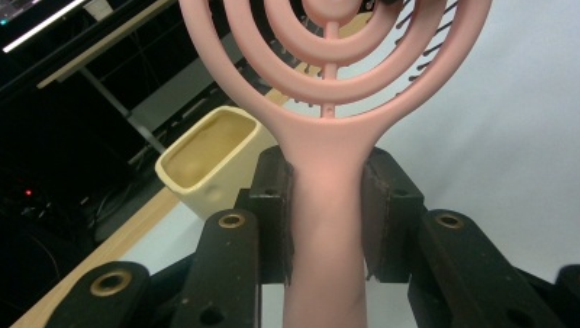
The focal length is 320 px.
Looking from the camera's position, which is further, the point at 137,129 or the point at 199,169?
the point at 137,129

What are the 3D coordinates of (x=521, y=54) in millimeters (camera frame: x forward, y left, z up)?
(316, -237, 112)

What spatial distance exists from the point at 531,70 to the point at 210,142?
31.2 cm

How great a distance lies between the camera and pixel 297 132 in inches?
2.99

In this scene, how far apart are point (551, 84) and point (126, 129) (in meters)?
1.633

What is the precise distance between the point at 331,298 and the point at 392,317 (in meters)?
0.152

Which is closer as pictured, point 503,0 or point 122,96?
point 503,0

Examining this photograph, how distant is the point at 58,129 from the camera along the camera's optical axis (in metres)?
1.402

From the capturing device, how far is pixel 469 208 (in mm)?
234

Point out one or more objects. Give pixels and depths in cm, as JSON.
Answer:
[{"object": "cup", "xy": [203, 157], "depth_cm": 29.0}]

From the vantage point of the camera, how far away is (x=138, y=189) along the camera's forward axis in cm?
182.3

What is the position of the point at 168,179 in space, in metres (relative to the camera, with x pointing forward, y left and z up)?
(0.233, 0.089, -0.011)

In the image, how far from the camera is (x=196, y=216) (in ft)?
1.226

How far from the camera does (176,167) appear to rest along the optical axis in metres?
0.275

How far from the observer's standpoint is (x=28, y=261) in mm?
1179

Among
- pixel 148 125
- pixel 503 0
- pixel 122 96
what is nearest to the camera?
pixel 503 0

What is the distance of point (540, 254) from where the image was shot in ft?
0.638

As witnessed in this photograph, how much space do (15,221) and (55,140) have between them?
0.430 metres
